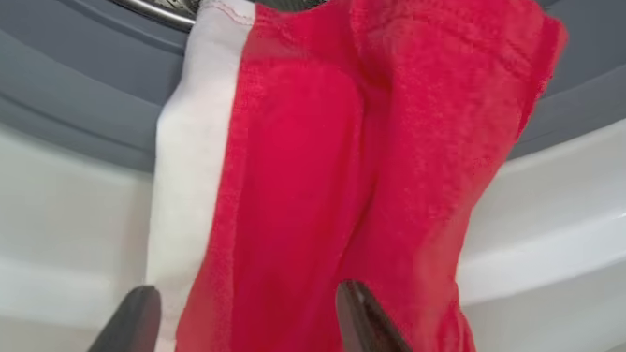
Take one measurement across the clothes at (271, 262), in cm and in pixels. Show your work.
Actual span ≈ 9.2 cm
Edges: (148, 244), (458, 290)
Span in pixels = sqrt((458 - 148)^2 + (290 - 244)^2) = 313 px
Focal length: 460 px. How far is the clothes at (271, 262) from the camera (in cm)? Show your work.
Depth = focal length * actual span / span in pixels = 460 * 9.2 / 313 = 13.5 cm
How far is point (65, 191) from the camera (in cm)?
15.2
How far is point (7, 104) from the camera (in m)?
0.12
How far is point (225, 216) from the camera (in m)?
0.13
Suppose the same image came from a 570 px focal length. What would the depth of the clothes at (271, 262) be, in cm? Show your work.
Depth = focal length * actual span / span in pixels = 570 * 9.2 / 313 = 16.8 cm
